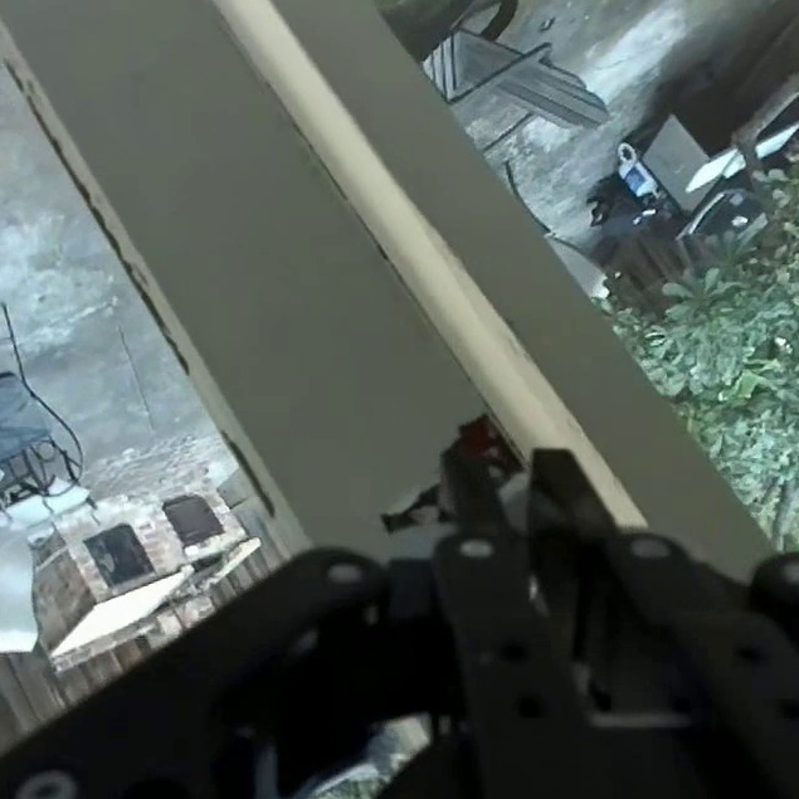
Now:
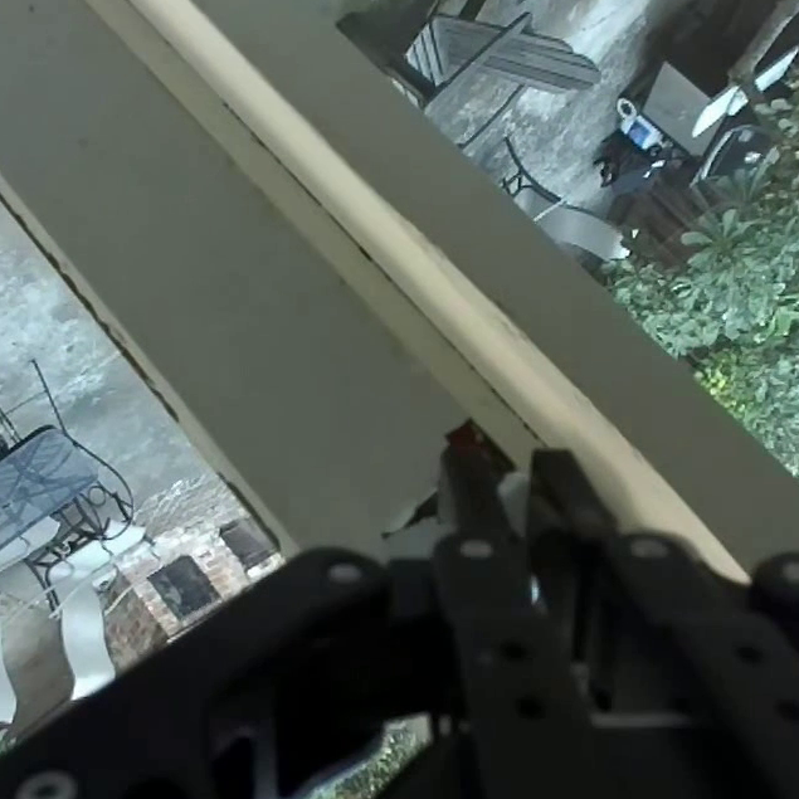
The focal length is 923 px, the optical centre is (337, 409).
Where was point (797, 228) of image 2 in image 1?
[774, 296]
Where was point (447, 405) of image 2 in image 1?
[467, 398]
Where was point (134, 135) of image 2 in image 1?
[194, 98]
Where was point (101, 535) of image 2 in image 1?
[44, 491]
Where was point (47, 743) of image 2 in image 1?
on the gripper
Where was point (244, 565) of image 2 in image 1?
[183, 542]
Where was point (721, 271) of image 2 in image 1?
[696, 326]
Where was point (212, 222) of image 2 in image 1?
[258, 194]
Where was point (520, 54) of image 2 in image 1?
[534, 82]
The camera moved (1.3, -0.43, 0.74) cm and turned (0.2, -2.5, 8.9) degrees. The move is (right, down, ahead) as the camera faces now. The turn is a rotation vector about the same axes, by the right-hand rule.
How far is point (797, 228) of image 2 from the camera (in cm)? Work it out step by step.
In image 1: (774, 296)
Lens distortion: small
Corrected for the turn = (774, 296) rotated by (-0.2, 2.5, -8.9) degrees = (801, 226)
Shift in x = 801 - 797 = 4 px, too small to triangulate
Estimated depth ≈ 215.7 cm
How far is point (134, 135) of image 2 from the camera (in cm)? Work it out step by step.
In image 1: (194, 98)
Lens distortion: small
Corrected for the turn = (194, 98) rotated by (-0.2, 2.5, -8.9) degrees = (189, 126)
Shift in x = 189 - 134 = 55 px
Pixels from centre = 189 - 337 = -148 px
Depth = (focal length * move right - pixels from centre * move ahead) / shift = (923 * 1.3 - (-148) * 0.74) / 55 = (1199.9 - (-109.52)) / 55 = 1309.42 / 55 = 23.8 cm
